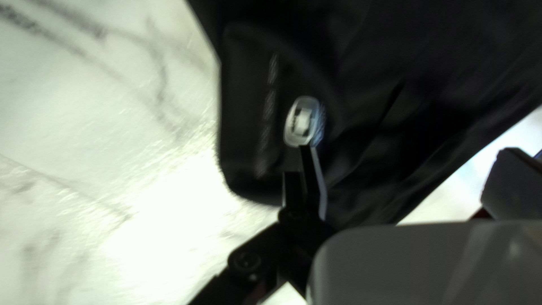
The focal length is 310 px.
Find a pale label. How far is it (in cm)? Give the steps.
Location: (303, 121)
Edge pixels: (299, 136), (305, 108)
Size in pixels = sqrt((305 - 299)^2 + (136 - 108)^2) = 29 px
True size ≈ 2.5 cm
Distance from the camera = focal length * true size / size in pixels = 310 * 2.5 / 29 = 26.7 cm
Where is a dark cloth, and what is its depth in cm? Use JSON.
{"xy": [381, 84], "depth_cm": 33.6}
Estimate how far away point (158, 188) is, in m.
0.300
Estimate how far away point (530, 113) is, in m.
0.454
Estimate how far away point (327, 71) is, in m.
0.283
